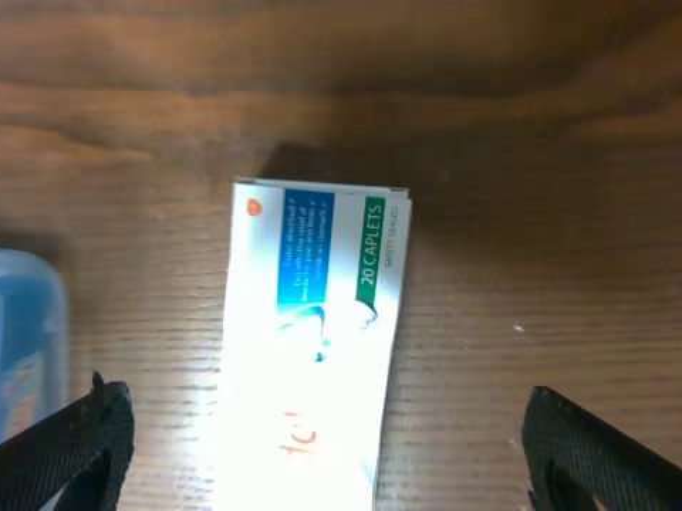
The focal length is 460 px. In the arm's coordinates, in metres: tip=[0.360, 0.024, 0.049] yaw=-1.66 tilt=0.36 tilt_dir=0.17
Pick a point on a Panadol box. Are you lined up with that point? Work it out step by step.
Panadol box: at (313, 291)
Where the gripper would land: (345, 340)
Error right in the image ≈ -0.007 m
Error up in the image ≈ 0.022 m
Image right, in the arm's axes = (cos(yaw), sin(yaw)) = (cos(-1.66), sin(-1.66)) = (-0.089, -0.996)
Image up, in the arm's axes = (-sin(yaw), cos(yaw)) = (0.996, -0.089)
Move = error right × image right + error up × image up = -0.007 × (-0.089, -0.996) + 0.022 × (0.996, -0.089) = (0.023, 0.005) m
New position = tip + move = (0.360, 0.024) + (0.023, 0.005) = (0.383, 0.029) m
Distance to move = √(0.023² + 0.005²) = 0.024 m
Lined up (within 0.02 m)? 0.024 ≥ 0.02, so no
